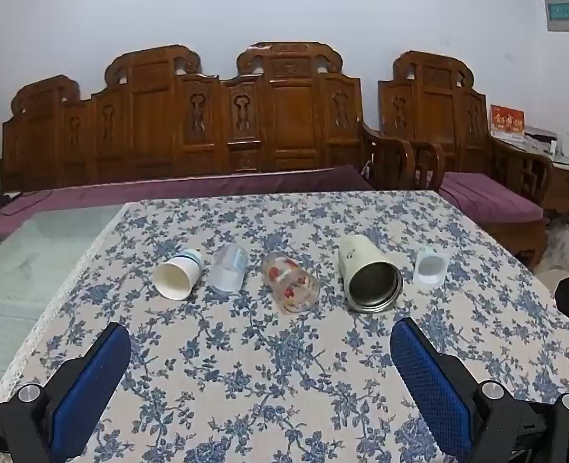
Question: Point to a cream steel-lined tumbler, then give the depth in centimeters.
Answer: <369, 275>, 49 centimeters

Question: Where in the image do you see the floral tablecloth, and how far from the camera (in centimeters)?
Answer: <262, 401>, 34 centimeters

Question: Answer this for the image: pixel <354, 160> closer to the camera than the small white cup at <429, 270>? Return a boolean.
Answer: False

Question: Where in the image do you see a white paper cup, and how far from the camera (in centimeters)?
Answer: <178, 276>, 50 centimeters

